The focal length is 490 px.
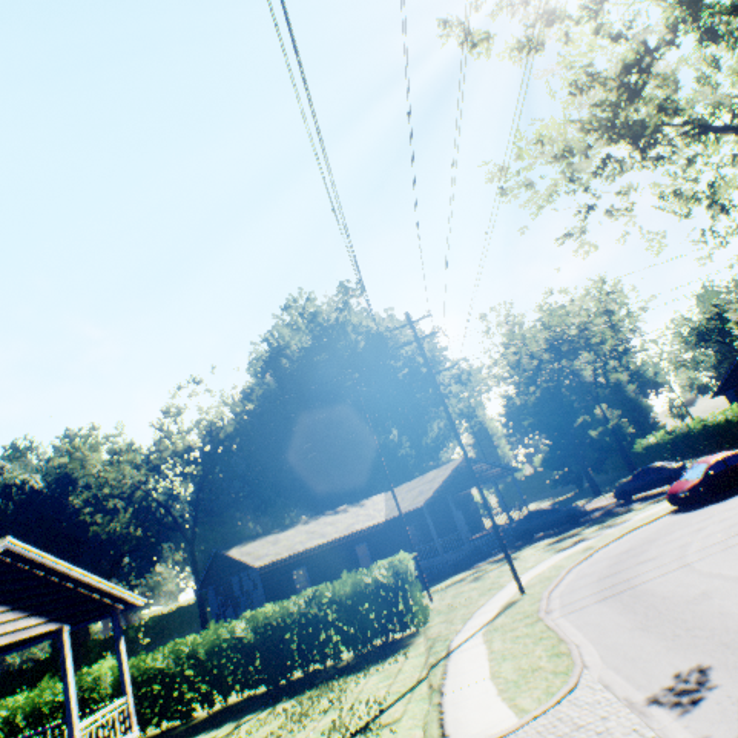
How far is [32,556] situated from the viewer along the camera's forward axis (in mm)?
12817

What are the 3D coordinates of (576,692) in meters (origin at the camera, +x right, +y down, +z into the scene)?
(3.81, 5.94, 9.32)

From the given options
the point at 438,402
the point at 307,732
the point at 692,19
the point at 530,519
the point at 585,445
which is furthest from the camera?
the point at 438,402

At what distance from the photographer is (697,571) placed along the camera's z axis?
1350 cm

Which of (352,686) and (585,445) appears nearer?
(352,686)

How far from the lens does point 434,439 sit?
57362 mm

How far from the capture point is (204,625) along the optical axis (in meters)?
45.9

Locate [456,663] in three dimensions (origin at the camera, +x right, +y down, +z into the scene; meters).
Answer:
(2.32, 7.77, 13.40)

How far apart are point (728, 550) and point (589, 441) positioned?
1852 inches

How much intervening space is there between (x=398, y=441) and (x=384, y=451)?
6.03 feet

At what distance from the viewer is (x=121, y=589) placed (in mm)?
15776

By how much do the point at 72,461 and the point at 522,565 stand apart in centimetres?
3756

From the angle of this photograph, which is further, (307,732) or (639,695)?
(307,732)

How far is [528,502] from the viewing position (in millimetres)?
78246

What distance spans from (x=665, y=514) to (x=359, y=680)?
16.3 m

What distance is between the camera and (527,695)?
32.2 feet

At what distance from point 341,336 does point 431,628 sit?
129 ft

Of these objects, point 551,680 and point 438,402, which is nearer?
point 551,680

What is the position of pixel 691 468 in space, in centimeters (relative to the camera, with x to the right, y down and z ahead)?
(1570, 482, 2402)

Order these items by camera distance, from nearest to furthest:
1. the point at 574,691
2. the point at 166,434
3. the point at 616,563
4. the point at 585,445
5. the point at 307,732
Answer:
the point at 574,691 → the point at 307,732 → the point at 616,563 → the point at 166,434 → the point at 585,445

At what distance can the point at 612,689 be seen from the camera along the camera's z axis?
8.91 metres

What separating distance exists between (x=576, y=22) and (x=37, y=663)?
3159 inches

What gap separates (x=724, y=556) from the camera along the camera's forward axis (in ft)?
45.5
